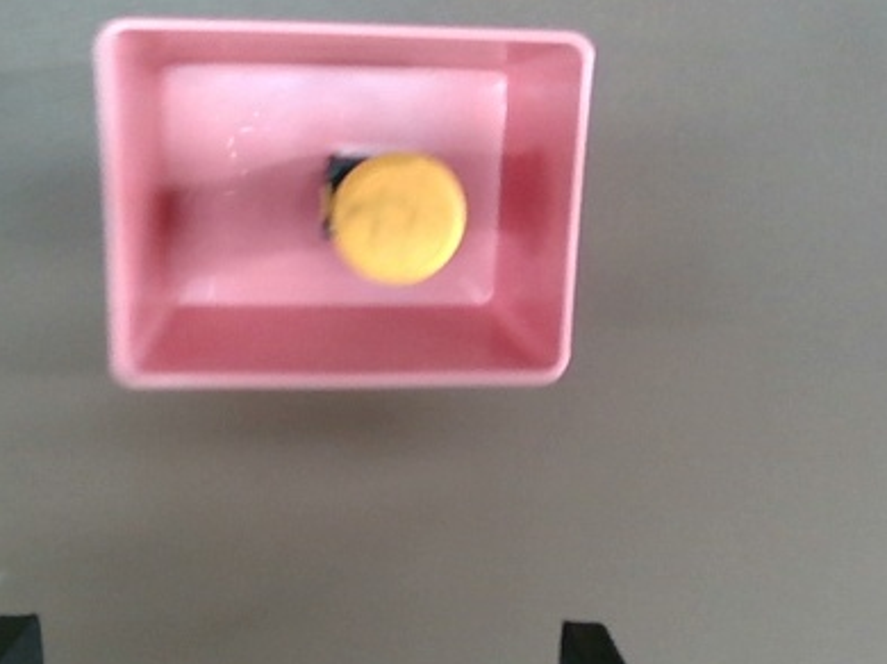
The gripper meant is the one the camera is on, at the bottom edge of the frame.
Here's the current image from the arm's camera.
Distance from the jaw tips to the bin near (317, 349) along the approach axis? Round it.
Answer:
approx. 15 centimetres
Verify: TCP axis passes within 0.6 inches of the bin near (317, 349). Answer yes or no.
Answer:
no
